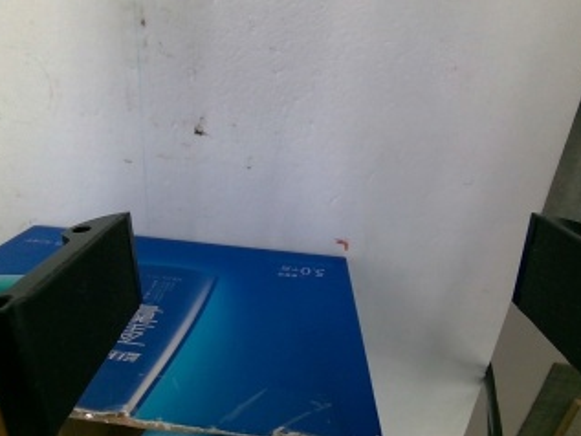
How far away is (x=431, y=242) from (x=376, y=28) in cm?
16.0

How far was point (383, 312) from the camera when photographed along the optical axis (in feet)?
1.090

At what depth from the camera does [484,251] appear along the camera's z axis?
31.0 cm

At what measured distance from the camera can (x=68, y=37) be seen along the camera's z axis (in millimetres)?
259

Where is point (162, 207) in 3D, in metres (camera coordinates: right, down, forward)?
(-0.097, -0.008, 0.302)

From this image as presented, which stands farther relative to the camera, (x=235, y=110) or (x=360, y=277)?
(x=360, y=277)

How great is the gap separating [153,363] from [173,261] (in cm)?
10.2

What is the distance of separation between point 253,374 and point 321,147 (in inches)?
6.31

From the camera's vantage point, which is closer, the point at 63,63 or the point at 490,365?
the point at 63,63

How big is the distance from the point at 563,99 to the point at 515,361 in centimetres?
107.8

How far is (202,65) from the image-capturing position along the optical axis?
10.38 inches

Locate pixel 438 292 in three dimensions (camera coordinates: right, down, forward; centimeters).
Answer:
(12.1, 6.1, 32.4)

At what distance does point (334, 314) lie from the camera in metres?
0.244

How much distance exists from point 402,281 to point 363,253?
41 mm

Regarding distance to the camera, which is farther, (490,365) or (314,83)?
(490,365)

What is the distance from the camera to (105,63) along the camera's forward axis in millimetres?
265

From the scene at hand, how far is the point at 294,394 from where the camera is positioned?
18.1 cm

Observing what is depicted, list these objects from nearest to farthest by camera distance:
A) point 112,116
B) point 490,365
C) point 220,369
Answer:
point 220,369 → point 112,116 → point 490,365

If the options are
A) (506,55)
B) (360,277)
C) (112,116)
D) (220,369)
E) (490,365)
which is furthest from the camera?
(490,365)

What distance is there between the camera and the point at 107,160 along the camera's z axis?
289 mm

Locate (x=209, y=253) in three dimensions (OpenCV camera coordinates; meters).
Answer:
(-0.060, 0.027, 0.296)

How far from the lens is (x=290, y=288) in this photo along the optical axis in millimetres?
264

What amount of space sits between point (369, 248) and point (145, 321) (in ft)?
0.565
